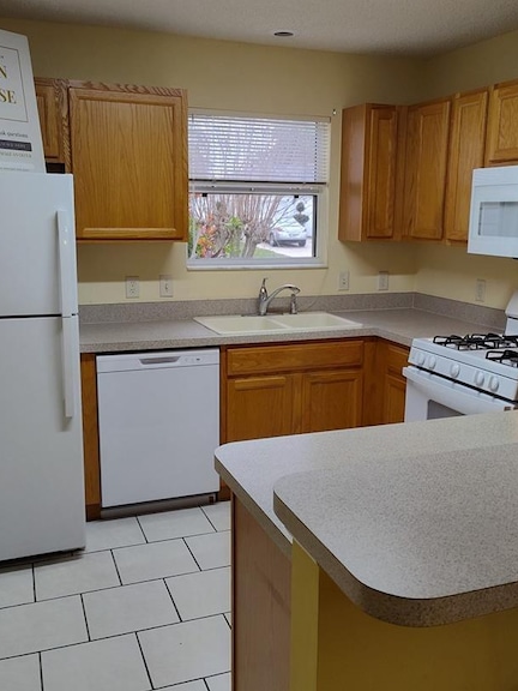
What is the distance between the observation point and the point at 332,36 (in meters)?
3.71

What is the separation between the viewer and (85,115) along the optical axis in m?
3.35

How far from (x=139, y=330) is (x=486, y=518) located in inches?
107

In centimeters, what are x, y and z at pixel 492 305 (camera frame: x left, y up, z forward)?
(-129, 22, 380)

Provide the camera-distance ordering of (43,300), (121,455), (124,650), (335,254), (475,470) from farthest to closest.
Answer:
(335,254), (121,455), (43,300), (124,650), (475,470)

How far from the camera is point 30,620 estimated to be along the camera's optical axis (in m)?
2.62

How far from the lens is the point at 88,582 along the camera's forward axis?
2.90 meters

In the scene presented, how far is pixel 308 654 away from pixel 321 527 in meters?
0.27

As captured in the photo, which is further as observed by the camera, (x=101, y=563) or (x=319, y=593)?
(x=101, y=563)

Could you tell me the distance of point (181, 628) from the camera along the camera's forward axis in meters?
2.58

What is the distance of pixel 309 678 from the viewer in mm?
1144

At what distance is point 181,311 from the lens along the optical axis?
3980mm

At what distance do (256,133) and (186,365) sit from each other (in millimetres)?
1499

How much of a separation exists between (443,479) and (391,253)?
335 centimetres

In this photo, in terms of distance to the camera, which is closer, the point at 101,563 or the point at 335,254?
the point at 101,563

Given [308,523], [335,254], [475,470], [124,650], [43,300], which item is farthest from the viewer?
[335,254]

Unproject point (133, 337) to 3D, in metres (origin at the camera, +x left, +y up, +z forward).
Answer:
(0.61, 0.04, 3.38)

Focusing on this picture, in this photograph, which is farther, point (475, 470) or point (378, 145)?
point (378, 145)

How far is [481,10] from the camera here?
3.19 meters

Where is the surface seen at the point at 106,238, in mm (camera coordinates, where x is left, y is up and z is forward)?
(760, 534, 3470)

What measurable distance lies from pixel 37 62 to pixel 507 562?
3409mm

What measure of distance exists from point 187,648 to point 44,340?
4.41 ft

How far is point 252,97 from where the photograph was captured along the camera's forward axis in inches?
155
